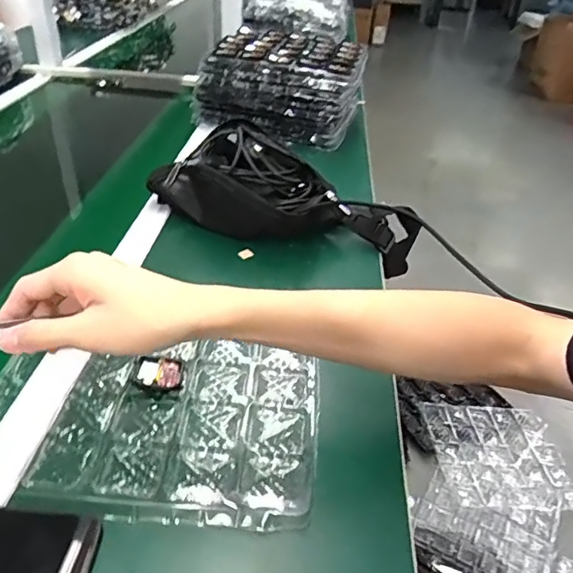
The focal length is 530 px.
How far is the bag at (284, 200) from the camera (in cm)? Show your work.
Opposite edges: (187, 156), (406, 273)
True span: about 33.8 cm
Span in the image = sqrt((406 - 187)^2 + (273 - 156)^2) = 248 px
Depth = focal length * true span / span in the image = 530 * 33.8 / 248 = 72.2 cm
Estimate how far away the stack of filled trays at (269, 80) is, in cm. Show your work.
Opposite edges: (200, 67), (358, 101)
True span: about 32.1 cm
Span in the image = sqrt((358 - 200)^2 + (101 - 67)^2) = 162 px
Depth = focal length * true span / span in the image = 530 * 32.1 / 162 = 105.0 cm
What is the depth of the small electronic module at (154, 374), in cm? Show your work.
Opposite edges: (133, 377), (183, 376)
True span: about 4.6 cm
Span in the image = sqrt((183 - 133)^2 + (377 - 376)^2) = 50 px
Depth = focal length * true span / span in the image = 530 * 4.6 / 50 = 48.8 cm
